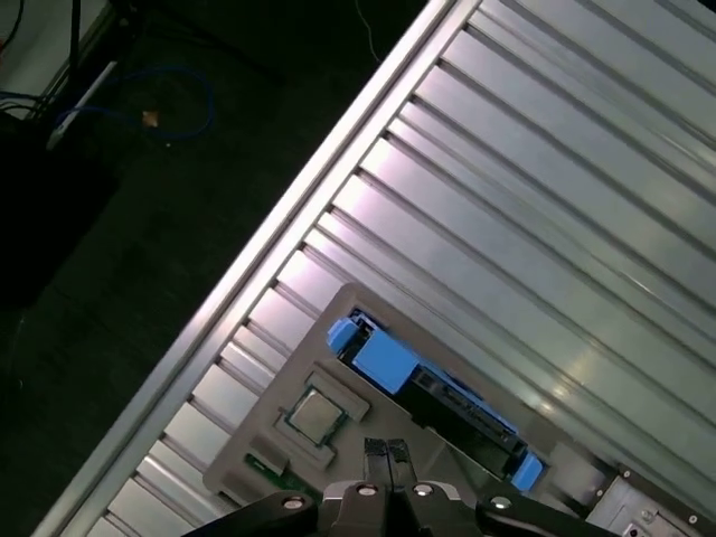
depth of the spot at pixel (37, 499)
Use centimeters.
The range from the camera to the spot at pixel (37, 499) is 116.2 cm.
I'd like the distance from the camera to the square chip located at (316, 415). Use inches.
From where the picture was taken, the square chip located at (316, 415) is about 13.7 in away.
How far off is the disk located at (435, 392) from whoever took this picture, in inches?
The distance between the lens and the disk located at (435, 392) is 8.5 in.
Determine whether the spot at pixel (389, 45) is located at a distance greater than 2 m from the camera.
Nope.
